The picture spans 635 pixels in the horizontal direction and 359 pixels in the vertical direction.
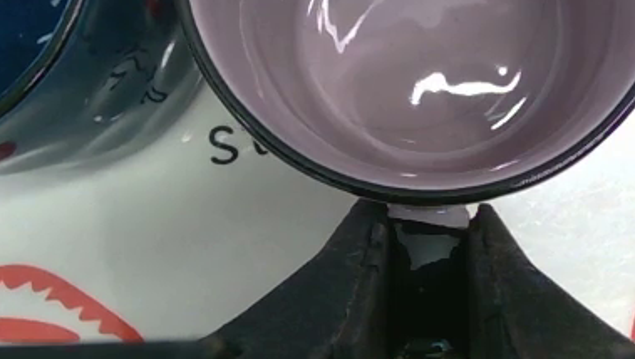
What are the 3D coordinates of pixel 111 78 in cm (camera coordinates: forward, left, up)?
(15.5, 4.1, 2.1)

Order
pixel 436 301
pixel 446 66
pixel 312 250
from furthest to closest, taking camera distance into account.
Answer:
pixel 312 250, pixel 446 66, pixel 436 301

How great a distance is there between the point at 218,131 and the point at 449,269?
4.17 inches

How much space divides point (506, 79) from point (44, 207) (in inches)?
5.45

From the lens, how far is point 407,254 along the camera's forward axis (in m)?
0.128

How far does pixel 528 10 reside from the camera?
156 millimetres

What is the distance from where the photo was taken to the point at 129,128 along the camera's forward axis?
0.187m

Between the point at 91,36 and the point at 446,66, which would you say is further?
the point at 446,66

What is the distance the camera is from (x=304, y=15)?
0.526ft

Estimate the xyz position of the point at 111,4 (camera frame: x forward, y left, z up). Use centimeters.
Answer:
(14.0, 3.7, 3.3)

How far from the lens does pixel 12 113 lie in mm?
133

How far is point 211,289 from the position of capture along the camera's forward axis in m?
0.215

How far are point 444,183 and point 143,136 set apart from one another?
11.9cm

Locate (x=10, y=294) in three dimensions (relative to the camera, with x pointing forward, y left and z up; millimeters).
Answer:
(224, 85, -32)

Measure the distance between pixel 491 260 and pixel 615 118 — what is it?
3.4 centimetres

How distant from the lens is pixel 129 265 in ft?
0.716

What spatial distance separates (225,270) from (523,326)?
142 mm

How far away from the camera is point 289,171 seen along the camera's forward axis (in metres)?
0.211

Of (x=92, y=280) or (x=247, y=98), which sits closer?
(x=247, y=98)

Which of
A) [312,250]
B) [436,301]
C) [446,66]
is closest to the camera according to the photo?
[436,301]

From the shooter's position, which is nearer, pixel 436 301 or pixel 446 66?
pixel 436 301

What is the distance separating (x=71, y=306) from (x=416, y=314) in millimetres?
128

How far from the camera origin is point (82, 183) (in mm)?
221
